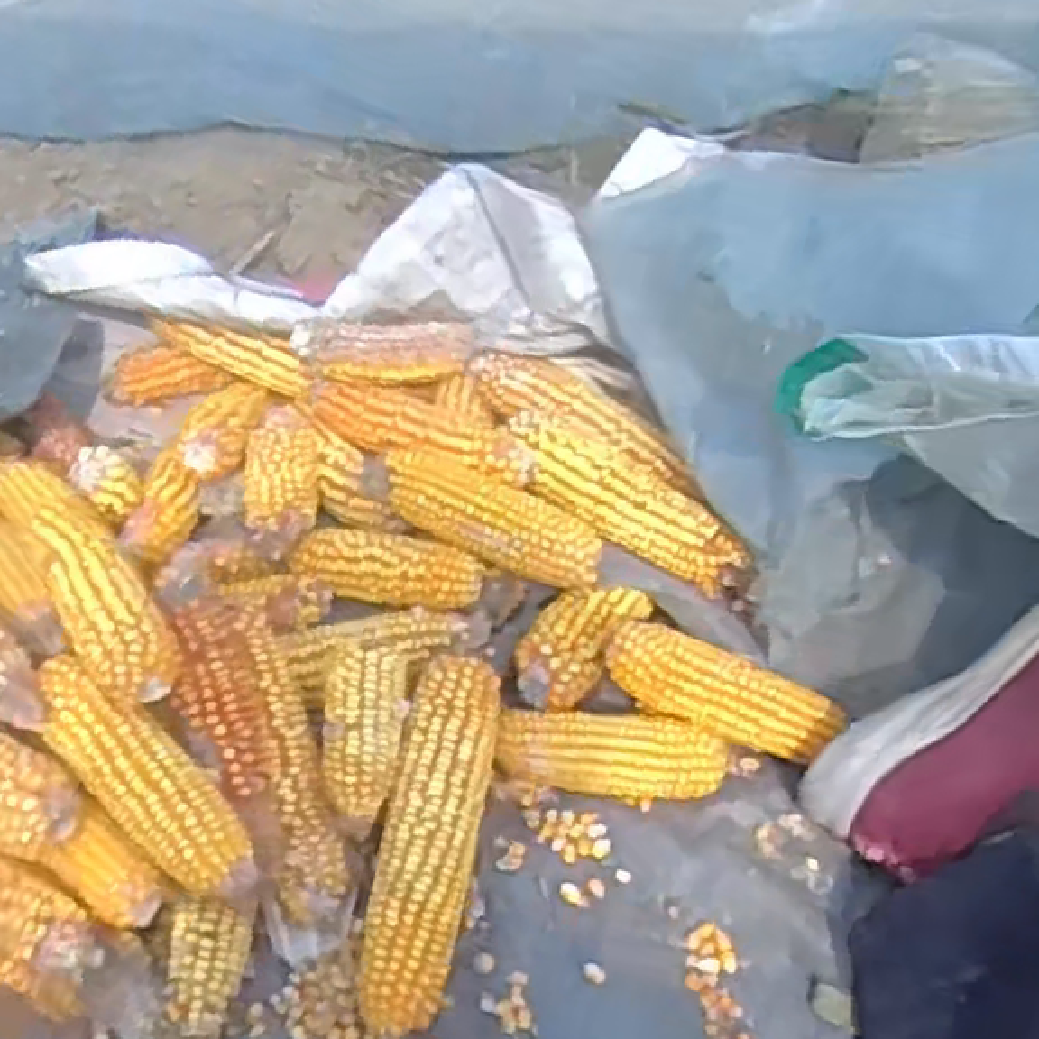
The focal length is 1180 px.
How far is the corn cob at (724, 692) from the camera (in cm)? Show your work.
Endpoints: (606, 645), (833, 738)
True size ≈ 14.5 cm
Size in the image = √((833 - 606)² + (738 - 645)²) = 245 px
Distance from the camera = focal length × true size / size in the image = 1180 × 14.5 / 245 = 69.8 cm
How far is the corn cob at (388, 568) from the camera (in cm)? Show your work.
Endpoints: (291, 556), (483, 583)
True size ≈ 12.2 cm
Size in the image = √((483 - 291)² + (583 - 556)²) = 194 px
Distance from the camera = focal length × true size / size in the image = 1180 × 12.2 / 194 = 74.2 cm
